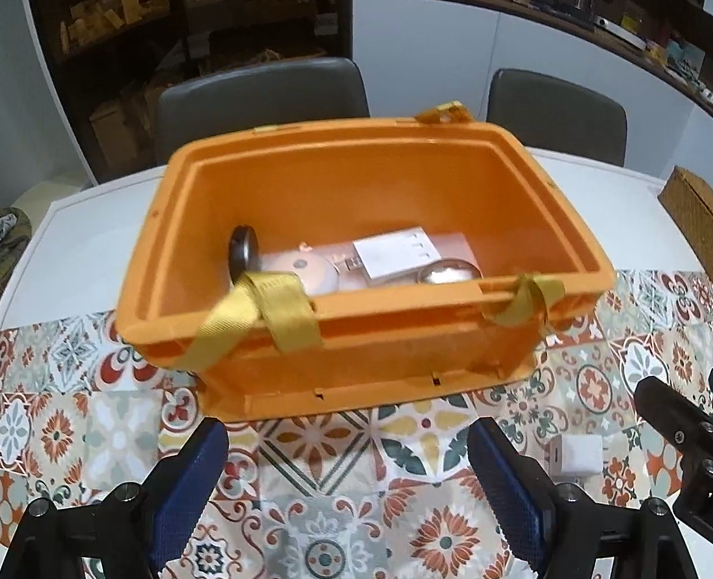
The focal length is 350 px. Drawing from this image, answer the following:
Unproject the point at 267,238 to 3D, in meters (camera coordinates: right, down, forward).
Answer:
(-0.088, -0.052, 0.336)

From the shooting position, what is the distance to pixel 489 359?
0.263 metres

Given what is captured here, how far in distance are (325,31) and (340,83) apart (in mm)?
851

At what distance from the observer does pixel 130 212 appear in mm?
432

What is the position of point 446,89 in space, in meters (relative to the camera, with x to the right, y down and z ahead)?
(0.254, -0.570, 0.844)

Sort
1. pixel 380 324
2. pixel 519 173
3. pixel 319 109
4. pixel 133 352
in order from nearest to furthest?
pixel 380 324, pixel 519 173, pixel 133 352, pixel 319 109

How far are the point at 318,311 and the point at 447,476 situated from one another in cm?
18.1

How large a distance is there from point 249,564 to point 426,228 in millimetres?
353

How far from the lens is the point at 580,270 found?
194mm

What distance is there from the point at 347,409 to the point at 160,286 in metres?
0.164

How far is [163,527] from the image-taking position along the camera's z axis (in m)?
0.058

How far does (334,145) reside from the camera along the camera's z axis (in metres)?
0.271

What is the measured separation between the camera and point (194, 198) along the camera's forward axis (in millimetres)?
246

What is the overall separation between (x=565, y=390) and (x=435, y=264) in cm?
17.5

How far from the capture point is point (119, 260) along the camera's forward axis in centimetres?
37.2

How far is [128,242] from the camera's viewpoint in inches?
15.47

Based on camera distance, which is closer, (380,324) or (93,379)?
(380,324)

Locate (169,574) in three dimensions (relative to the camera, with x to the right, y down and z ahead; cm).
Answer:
(-14.8, 21.9, 17.4)

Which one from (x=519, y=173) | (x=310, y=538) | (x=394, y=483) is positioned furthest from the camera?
(x=519, y=173)

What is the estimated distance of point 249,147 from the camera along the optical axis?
26.2 cm

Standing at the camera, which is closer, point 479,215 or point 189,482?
point 189,482

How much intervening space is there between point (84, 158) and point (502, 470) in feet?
4.123

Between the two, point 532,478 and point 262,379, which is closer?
point 532,478
